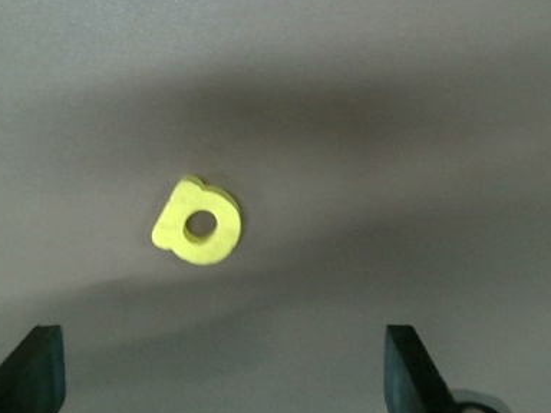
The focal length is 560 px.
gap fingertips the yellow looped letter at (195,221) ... 3.8cm
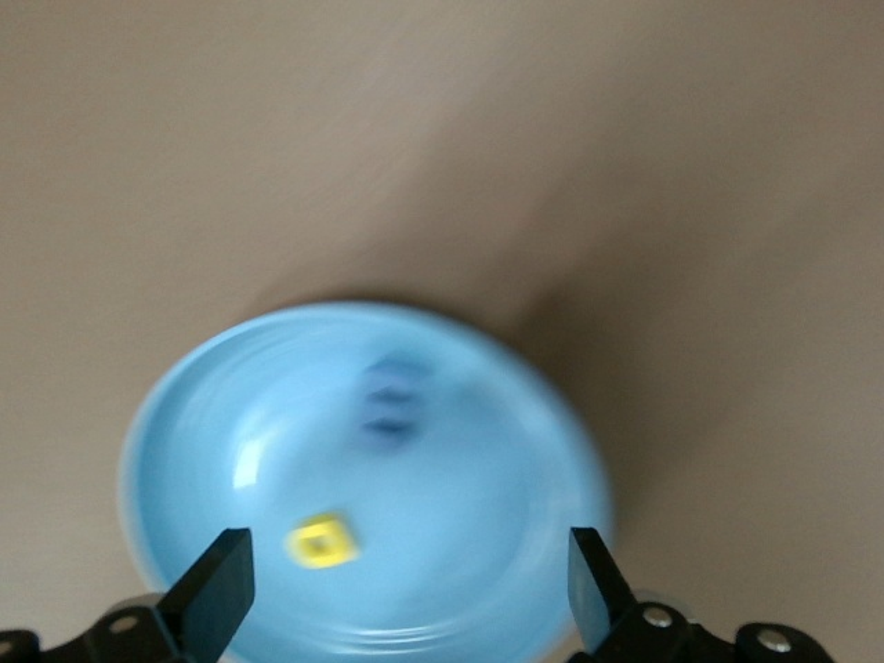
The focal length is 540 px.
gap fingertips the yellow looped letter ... 10.0cm
